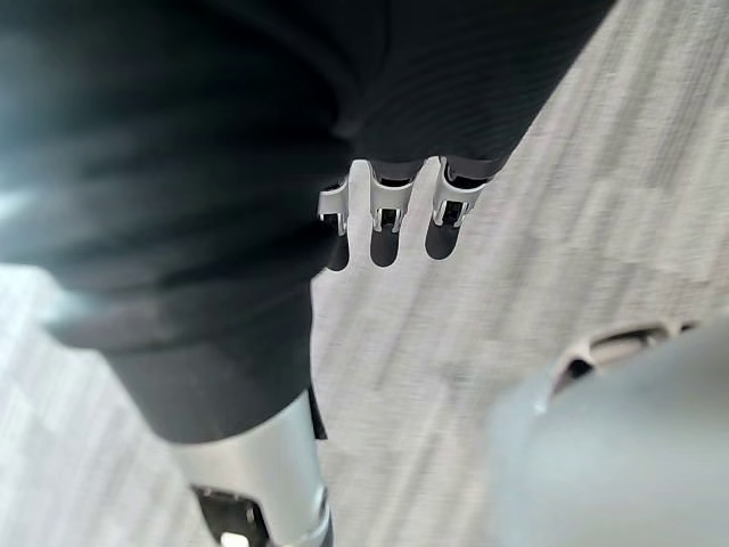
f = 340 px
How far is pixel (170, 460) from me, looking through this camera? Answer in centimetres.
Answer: It's roughly 83.7 cm from the lens.
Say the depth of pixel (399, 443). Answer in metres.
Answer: Around 0.617 m.
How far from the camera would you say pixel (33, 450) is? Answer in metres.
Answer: 1.108 m from the camera.
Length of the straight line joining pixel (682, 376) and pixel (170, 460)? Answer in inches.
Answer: Somewhere around 38.6 in.
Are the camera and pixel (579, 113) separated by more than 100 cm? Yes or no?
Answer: no
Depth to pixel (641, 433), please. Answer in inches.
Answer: About 7.1 in.
